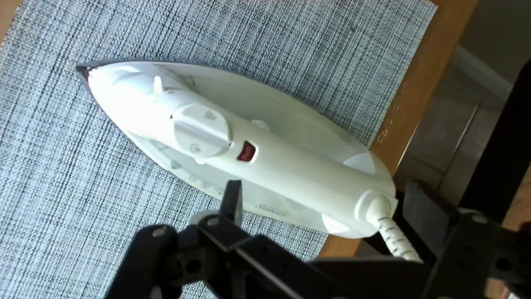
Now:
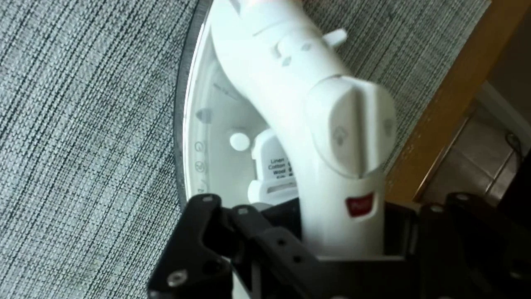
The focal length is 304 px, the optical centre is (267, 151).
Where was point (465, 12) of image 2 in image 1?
[416, 18]
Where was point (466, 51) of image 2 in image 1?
[423, 49]
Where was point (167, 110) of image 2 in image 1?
hidden
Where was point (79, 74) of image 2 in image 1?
hidden
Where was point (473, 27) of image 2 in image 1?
[425, 29]
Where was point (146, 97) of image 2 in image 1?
hidden
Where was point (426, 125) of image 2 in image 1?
[396, 112]
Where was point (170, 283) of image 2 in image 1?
on the gripper
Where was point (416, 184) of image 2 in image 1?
[394, 162]
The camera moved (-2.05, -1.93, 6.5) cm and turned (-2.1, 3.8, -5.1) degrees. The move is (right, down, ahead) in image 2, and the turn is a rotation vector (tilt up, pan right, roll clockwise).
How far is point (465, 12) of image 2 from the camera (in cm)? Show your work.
Match in image 1: (416, 18)
Lens distortion: small
Corrected for the turn = (416, 18) rotated by (2.1, -3.8, 5.1) degrees = (405, 22)
Shift in x = 405 - 465 = -60 px
Pixels from centre = 405 - 267 = 138 px
Depth = (focal length * move right - pixels from centre * move ahead) / shift = (304 * (-2.05) - 138 * 6.5) / (-60) = (-623.2 - 897) / (-60) = -1520.2 / (-60) = 25.3 cm
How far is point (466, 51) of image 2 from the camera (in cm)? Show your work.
Match in image 1: (423, 49)
Lens distortion: small
Corrected for the turn = (423, 49) rotated by (2.1, -3.8, 5.1) degrees = (409, 53)
Shift in x = 409 - 466 = -57 px
Pixels from centre = 409 - 267 = 142 px
Depth = (focal length * move right - pixels from centre * move ahead) / shift = (304 * (-2.05) - 142 * 6.5) / (-57) = (-623.2 - 923) / (-57) = -1546.2 / (-57) = 27.1 cm
